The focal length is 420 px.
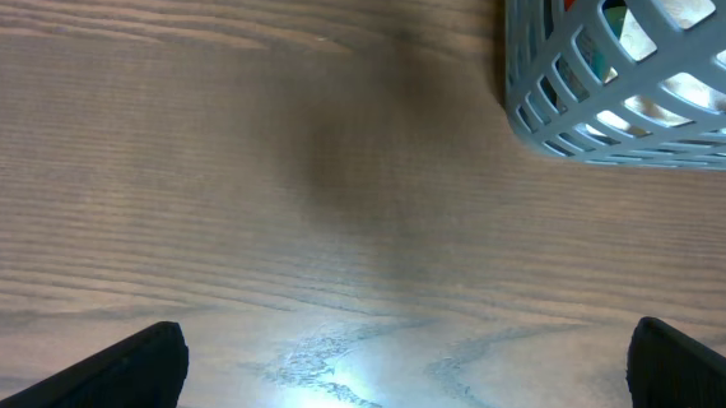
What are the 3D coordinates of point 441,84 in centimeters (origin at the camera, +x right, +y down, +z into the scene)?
(5.6, -8.5, 29.3)

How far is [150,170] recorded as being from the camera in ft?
0.949

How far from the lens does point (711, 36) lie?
0.327 ft

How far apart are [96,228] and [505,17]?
0.318 meters

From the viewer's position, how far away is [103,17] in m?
0.302

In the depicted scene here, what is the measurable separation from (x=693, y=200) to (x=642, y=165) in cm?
4.8

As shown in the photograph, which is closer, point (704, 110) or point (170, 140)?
point (704, 110)

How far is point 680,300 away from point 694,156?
0.114 metres

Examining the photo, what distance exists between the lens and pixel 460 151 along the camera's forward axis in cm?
28.8

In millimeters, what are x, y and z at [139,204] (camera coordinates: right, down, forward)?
(-152, 0, 287)

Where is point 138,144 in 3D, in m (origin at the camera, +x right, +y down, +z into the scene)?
(-0.155, -0.041, 0.291)

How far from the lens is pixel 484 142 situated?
0.288 metres

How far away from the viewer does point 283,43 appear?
0.299 meters

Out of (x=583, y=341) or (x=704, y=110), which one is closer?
(x=704, y=110)

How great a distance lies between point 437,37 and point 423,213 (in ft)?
0.423

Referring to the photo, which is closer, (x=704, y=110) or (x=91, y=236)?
(x=704, y=110)

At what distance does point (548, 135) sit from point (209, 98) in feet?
0.740

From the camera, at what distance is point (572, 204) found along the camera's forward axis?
0.282 metres

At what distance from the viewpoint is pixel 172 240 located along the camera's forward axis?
0.931 ft

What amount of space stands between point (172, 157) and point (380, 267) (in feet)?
0.530

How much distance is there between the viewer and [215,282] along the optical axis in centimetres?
28.0
